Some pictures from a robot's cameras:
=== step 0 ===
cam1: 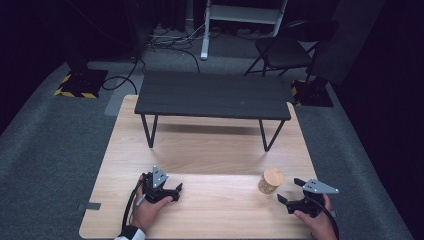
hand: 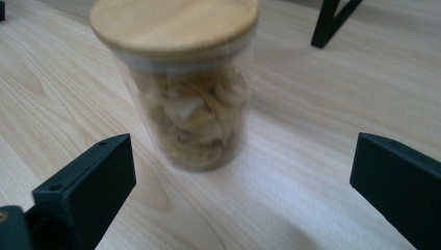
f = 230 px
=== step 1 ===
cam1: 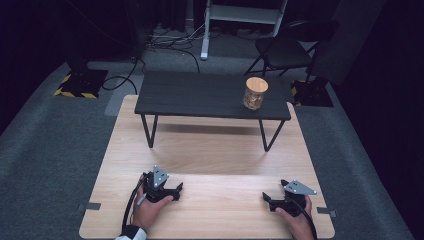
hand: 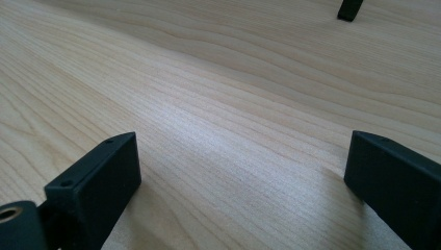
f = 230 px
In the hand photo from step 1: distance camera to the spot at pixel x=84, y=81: 15.6cm
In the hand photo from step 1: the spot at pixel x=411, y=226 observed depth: 6.4cm
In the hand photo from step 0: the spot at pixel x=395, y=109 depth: 18.3cm
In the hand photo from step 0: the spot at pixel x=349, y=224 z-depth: 12.8cm
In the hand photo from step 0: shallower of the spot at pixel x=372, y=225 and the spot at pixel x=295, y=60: The spot at pixel x=372, y=225
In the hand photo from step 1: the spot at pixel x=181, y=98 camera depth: 14.5cm
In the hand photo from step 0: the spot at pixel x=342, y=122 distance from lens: 17.4cm
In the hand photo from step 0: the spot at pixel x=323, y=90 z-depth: 19.8cm
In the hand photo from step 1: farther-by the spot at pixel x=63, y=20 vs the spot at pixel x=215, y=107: 6.7cm
